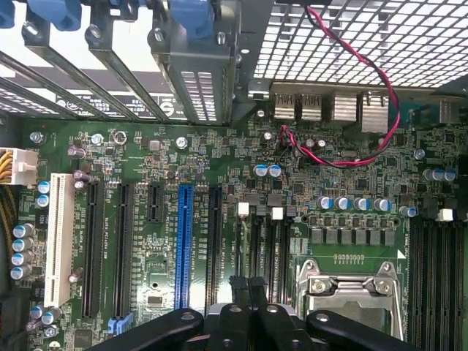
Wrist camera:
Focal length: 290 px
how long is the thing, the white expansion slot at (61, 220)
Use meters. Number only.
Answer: 0.084
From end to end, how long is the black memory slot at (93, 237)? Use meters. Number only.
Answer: 0.089
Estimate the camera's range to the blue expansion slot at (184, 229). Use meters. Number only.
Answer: 0.192
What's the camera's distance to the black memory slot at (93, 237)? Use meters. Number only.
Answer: 0.194
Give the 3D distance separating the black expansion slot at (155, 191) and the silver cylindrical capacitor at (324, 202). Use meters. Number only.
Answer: 0.115
